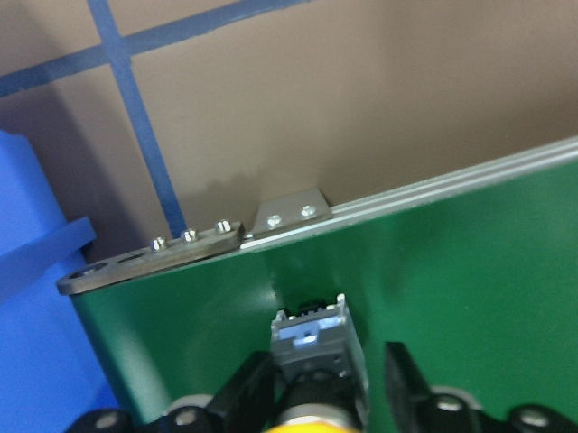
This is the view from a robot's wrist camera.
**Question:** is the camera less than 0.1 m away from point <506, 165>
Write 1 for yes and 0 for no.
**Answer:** 0

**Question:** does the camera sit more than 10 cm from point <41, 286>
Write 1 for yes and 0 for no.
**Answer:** 1

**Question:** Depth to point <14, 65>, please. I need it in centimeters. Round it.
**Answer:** 22 cm.

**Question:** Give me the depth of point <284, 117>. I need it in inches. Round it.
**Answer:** 9 in.

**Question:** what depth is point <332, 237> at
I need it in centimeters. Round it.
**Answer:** 17 cm.

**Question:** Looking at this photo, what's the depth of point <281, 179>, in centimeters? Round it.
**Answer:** 23 cm.

